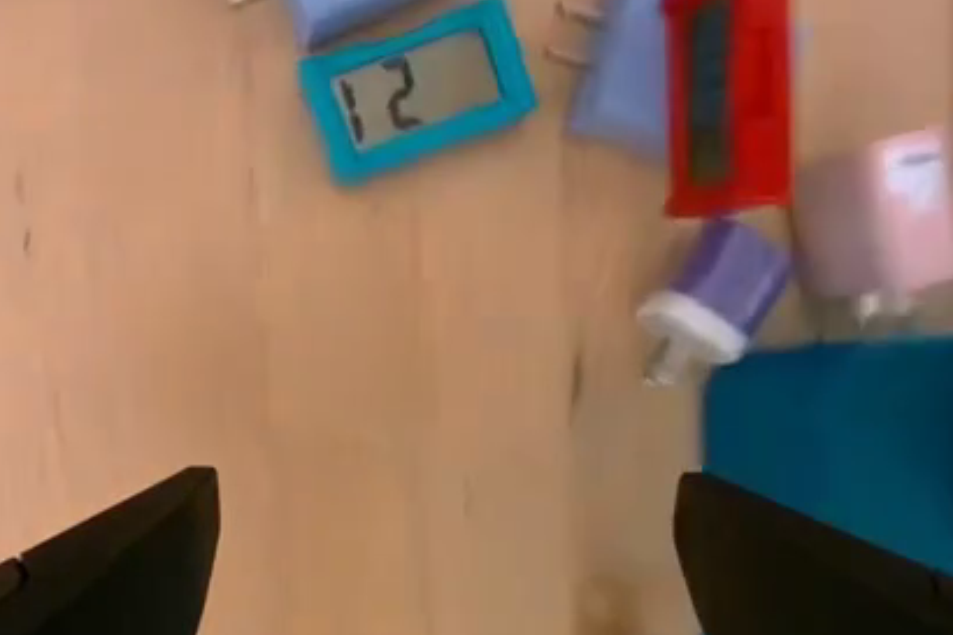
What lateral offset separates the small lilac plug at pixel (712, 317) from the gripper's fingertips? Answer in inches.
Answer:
Probably 3.4 in right.
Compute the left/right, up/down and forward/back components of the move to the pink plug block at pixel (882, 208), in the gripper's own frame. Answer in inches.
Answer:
It's 5.2 in right, 1.0 in up and 4.6 in forward in the gripper's frame.
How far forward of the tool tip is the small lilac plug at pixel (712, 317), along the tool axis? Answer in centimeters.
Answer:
I'd say 11.2 cm.
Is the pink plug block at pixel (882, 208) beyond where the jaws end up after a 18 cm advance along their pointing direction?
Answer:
No.
